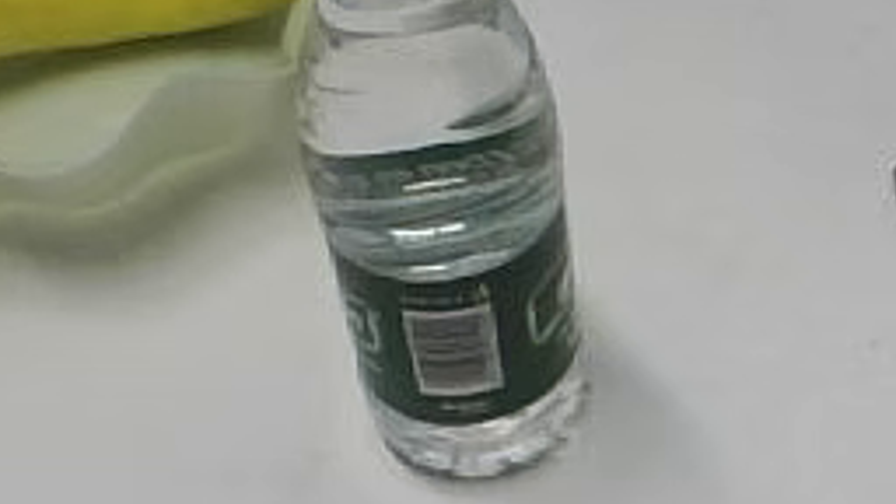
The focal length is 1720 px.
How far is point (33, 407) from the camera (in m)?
0.47
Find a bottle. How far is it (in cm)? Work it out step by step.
Location: (425, 106)
Endpoints: (308, 175), (556, 113)
Span in pixels = √((556 - 308)² + (175 - 113)²) = 256 px
Actual span ≈ 5.7 cm
Distance from the camera = focal length × actual span / span in pixels = 1720 × 5.7 / 256 = 38.3 cm
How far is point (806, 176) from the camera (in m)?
0.52
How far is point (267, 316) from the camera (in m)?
0.49
